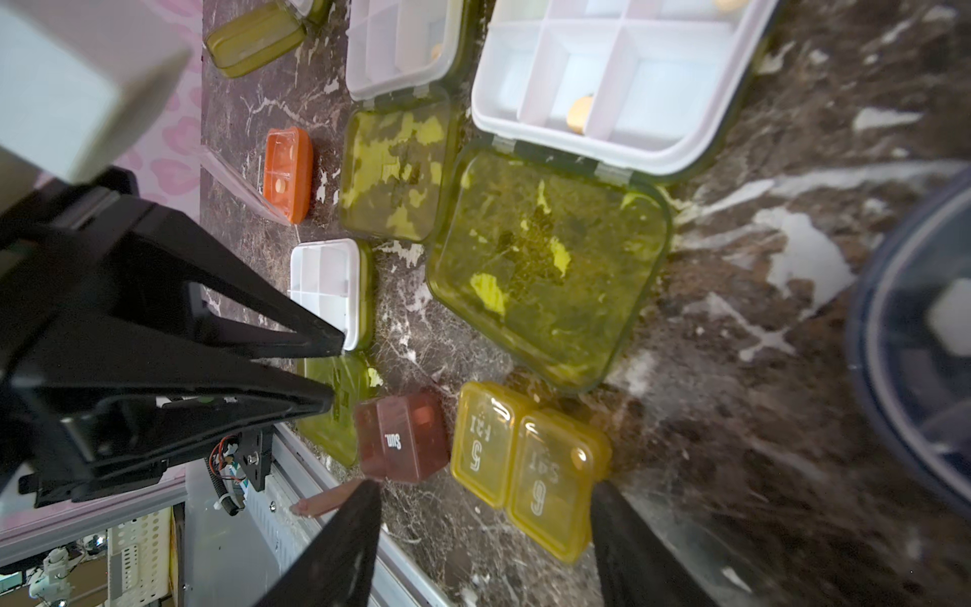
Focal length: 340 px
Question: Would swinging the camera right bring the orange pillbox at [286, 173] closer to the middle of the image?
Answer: no

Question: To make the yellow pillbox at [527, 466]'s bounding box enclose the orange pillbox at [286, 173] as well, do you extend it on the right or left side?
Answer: left

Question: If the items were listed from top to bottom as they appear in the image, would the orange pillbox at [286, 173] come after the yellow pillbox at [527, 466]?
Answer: no

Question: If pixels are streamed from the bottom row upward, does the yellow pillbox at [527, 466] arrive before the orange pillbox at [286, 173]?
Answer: yes

